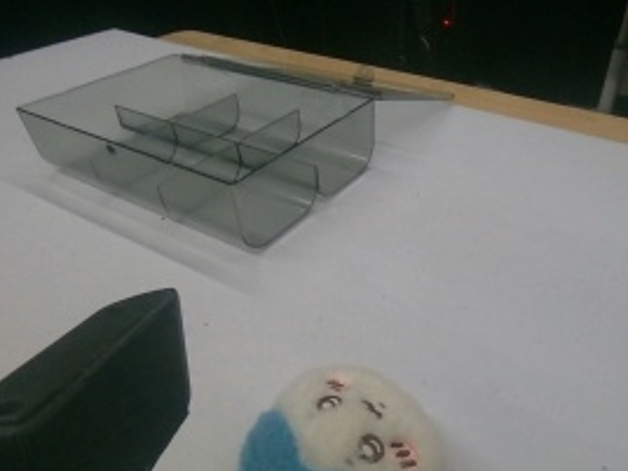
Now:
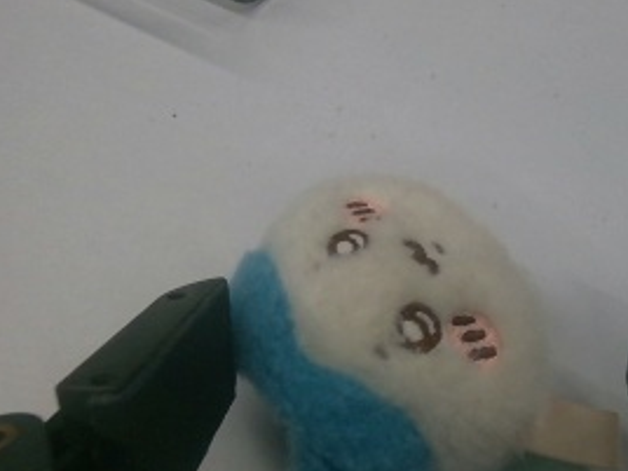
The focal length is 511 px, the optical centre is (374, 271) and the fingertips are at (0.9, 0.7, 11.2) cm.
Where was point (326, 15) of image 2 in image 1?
[313, 255]
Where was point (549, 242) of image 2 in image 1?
[457, 406]
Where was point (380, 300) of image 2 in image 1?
[349, 433]
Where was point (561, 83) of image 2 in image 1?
[469, 300]
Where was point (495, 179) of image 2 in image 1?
[423, 365]
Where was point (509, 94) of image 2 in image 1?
[435, 309]
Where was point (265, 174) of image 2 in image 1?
[269, 364]
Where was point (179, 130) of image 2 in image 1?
[209, 334]
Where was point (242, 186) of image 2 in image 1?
[253, 373]
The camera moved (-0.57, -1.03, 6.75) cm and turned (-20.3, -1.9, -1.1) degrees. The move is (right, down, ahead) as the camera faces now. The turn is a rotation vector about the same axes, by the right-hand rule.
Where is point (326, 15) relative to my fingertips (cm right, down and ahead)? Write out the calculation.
Match in image 1: (313, 255)
Lens distortion: small
Without the rotation = (313, 255) rotated by (20.3, 1.9, 1.1) degrees = (328, 63)
Shift in y = 63 - 15 = 48 px
Pixels from centre = 63 - 271 = -208 px
Depth = (focal length × move down - pixels from centre × move ahead) / shift = (511 × (-1.03) - (-208) × 6.75) / 48 = (-526.33 - (-1404)) / 48 = 877.67 / 48 = 18.3 cm
Right of the camera = (x - centre x) × depth / focal length = (326 - 374) × 18.3 / 511 = -1.7 cm
Down from the camera = (y - centre y) × depth / focal length = (15 - 271) × 18.3 / 511 = -9.2 cm
Offset = (right, down, depth) - fingertips = (-1.7, -9.2, 18.3) - (0.9, 0.7, 11.2) = (-2.6, -9.9, 7.1) cm
Between the fingers? no
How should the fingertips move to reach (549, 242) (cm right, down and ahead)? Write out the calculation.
Match in image 1: (457, 406)
Lens distortion: small
Without the rotation = (457, 406) rotated by (20.3, 1.9, 1.1) degrees = (471, 224)
Shift in x = 471 - 549 = -78 px
Pixels from centre = 471 - 374 = 97 px
Depth = (focal length × move right - pixels from centre × move ahead) / shift = (511 × (-0.57) - 97 × 6.75) / (-78) = (-291.27 - 654.75) / (-78) = -946.02 / (-78) = 12.1 cm
Right of the camera = (x - centre x) × depth / focal length = (549 - 374) × 12.1 / 511 = 4.1 cm
Down from the camera = (y - centre y) × depth / focal length = (242 - 271) × 12.1 / 511 = -0.7 cm
Offset = (right, down, depth) - fingertips = (4.1, -0.7, 12.1) - (0.9, 0.7, 11.2) = (3.2, -1.4, 0.9) cm
Between the fingers? maybe
